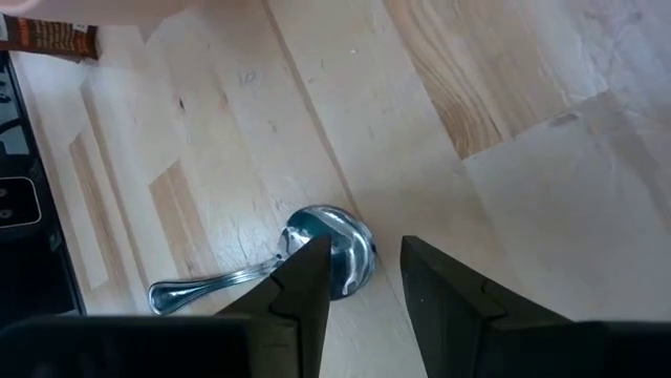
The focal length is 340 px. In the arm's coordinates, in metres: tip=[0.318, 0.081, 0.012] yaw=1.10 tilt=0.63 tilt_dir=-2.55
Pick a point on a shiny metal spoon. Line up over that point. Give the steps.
Shiny metal spoon: at (318, 221)
Spot straight below the gripper: (397, 235)
Error right in the image ≈ -0.028 m
Error up in the image ≈ 0.005 m
Image right, in the arm's axes = (cos(yaw), sin(yaw)) = (cos(1.10), sin(1.10)) = (0.454, 0.891)
Image up, in the arm's axes = (-sin(yaw), cos(yaw)) = (-0.891, 0.454)
Move = error right * image right + error up * image up = -0.028 * (0.454, 0.891) + 0.005 * (-0.891, 0.454) = (-0.017, -0.023) m
New position = tip + move = (0.318, 0.081) + (-0.017, -0.023) = (0.301, 0.058) m
Length of the move = sqrt((-0.017)^2 + (-0.023)^2) = 0.029 m
Lined up to begin with (within 0.02 m)? 0.029 >= 0.02, so no
